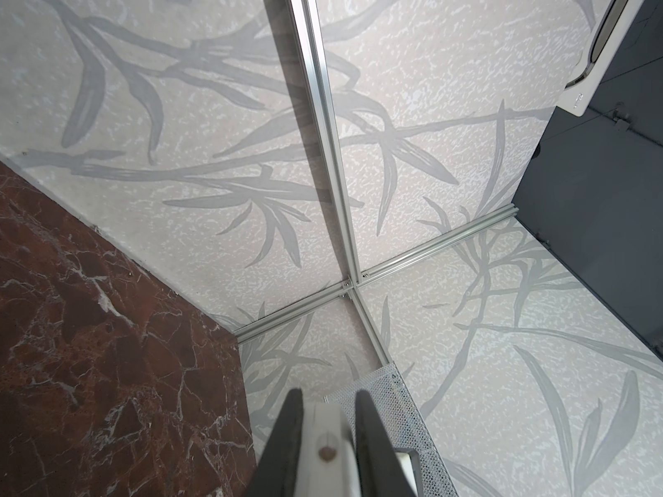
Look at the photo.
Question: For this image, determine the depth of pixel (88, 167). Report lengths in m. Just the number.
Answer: 0.388

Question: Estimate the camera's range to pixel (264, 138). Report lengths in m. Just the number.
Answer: 0.460

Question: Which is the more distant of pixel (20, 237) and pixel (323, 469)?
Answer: pixel (20, 237)

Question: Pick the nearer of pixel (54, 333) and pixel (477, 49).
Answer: pixel (54, 333)

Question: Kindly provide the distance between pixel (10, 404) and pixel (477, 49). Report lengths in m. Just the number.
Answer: 0.736

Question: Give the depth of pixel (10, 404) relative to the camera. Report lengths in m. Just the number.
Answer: 0.241

